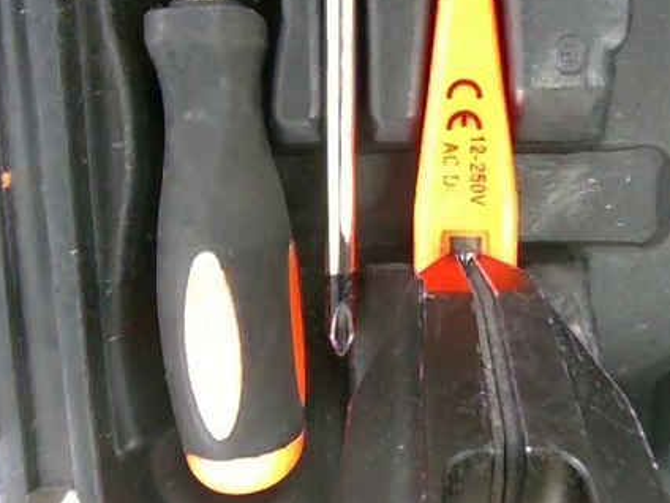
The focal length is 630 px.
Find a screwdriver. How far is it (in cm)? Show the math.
Location: (228, 272)
Edge pixels: (162, 182), (277, 174)
Span in pixels = √((277 − 162)² + (182 − 174)²) = 115 px
Actual span ≈ 1.7 cm
Depth = focal length × actual span ÷ span in pixels = 630 × 1.7 ÷ 115 = 9.3 cm
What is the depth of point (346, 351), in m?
0.106
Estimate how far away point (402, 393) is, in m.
0.064
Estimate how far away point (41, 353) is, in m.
0.094
